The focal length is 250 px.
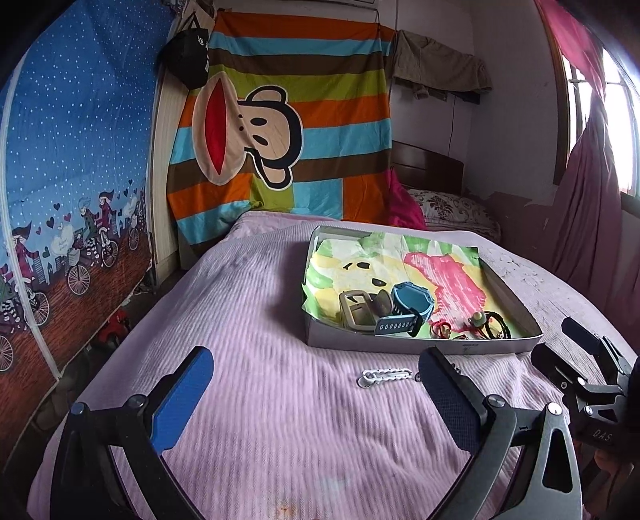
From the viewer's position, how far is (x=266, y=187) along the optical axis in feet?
3.94

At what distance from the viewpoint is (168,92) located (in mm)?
768

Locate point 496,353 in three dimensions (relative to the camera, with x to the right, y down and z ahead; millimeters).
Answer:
(227, 94, 240)

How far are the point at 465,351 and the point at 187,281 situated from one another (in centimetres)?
43.4

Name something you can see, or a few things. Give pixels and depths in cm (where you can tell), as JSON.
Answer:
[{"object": "lilac ribbed bedspread", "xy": [260, 320], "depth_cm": 23.7}, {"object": "white beaded chain", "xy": [385, 376]}, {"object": "shallow grey cardboard box", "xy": [420, 349]}, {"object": "small trinkets", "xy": [475, 324], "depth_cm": 27.6}]

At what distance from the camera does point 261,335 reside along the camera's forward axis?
21.8 centimetres

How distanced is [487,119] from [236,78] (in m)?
1.72

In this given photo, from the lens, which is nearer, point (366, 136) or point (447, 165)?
point (366, 136)

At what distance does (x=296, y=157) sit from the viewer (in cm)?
130.9

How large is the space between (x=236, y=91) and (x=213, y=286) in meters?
1.36

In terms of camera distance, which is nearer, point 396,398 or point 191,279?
point 396,398

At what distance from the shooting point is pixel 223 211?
3.584 feet

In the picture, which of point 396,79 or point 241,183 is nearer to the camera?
point 241,183

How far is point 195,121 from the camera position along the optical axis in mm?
1003

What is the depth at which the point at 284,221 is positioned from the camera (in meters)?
1.04

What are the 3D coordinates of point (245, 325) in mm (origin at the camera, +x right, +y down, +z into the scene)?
(-67, 43, 223)

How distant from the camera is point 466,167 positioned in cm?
149.5

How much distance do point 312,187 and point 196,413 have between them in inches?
53.52
